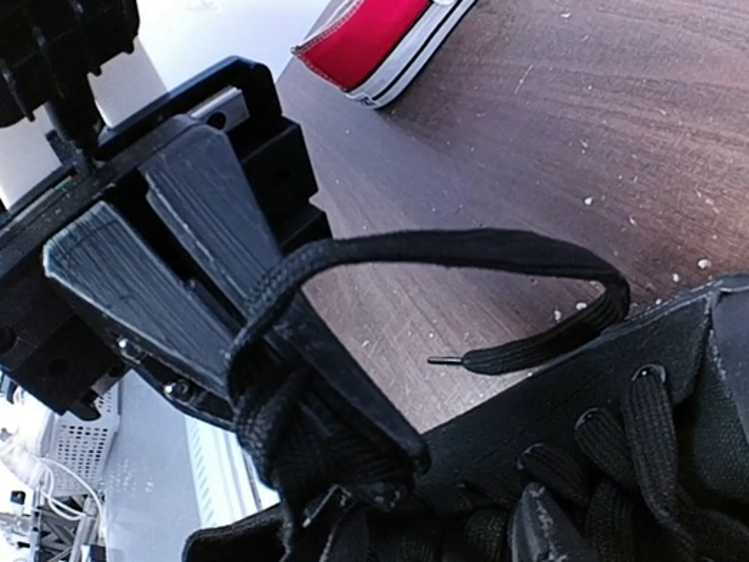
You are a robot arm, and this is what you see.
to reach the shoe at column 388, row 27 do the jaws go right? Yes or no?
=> no
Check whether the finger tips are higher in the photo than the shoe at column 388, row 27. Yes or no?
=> no
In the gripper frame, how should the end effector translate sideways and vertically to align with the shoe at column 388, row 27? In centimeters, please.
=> left by 2.9 centimeters, up by 9.9 centimeters
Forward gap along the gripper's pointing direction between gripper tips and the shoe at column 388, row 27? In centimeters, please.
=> 26.5 centimeters
